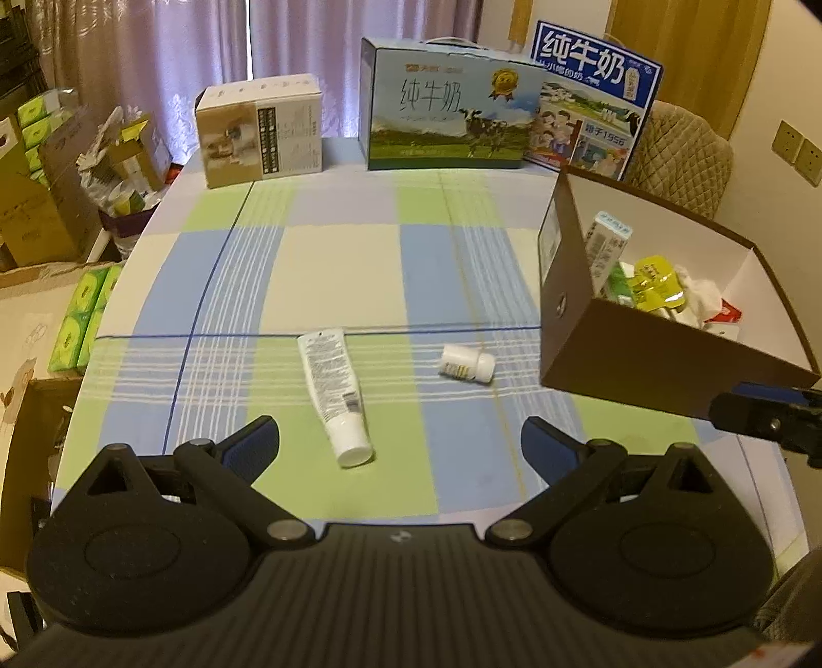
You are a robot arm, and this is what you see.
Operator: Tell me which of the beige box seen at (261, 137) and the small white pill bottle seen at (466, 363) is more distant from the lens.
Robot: the beige box
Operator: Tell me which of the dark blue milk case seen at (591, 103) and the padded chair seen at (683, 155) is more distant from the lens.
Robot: the padded chair
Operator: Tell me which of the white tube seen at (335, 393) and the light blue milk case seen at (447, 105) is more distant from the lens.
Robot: the light blue milk case
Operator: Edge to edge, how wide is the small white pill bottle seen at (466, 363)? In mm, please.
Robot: approx. 30 millimeters
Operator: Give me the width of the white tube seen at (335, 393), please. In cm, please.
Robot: approx. 3.9 centimeters
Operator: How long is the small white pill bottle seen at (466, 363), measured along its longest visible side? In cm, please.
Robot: approx. 4.9 centimeters
